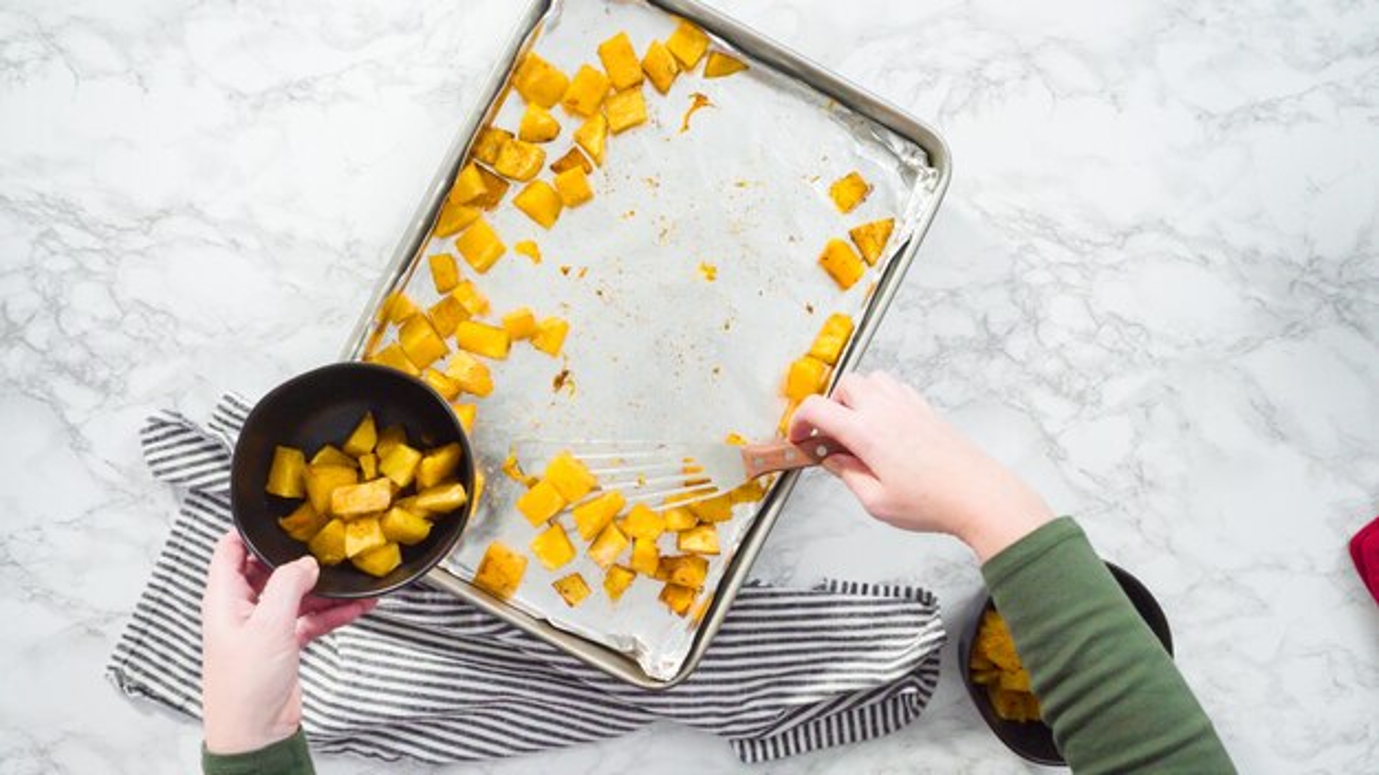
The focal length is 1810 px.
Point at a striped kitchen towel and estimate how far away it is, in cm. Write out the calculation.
Pixel: (518, 674)
Endpoints: (142, 608), (921, 701)
Size in pixels = √((921 - 142)² + (701 - 608)²) = 785 px
Physical size ≈ 50.0 cm
Distance = focal length · physical size / size in pixels = 1810 · 50.0 / 785 = 115.3 cm
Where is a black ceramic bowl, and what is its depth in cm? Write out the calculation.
Pixel: (331, 423)
Endpoints: (232, 507), (454, 417)
Size in pixels = √((454 - 232)² + (507 - 417)²) = 240 px
Physical size ≈ 14.2 cm
Distance = focal length · physical size / size in pixels = 1810 · 14.2 / 240 = 107.1 cm
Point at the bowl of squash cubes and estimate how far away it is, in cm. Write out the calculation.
Pixel: (353, 478)
Endpoints: (234, 461), (472, 494)
Size in pixels = √((472 - 234)² + (494 - 461)²) = 240 px
Physical size ≈ 14.2 cm
Distance = focal length · physical size / size in pixels = 1810 · 14.2 / 240 = 107.1 cm
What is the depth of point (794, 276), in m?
1.12
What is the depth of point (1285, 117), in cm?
119.3
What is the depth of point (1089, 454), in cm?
118.6
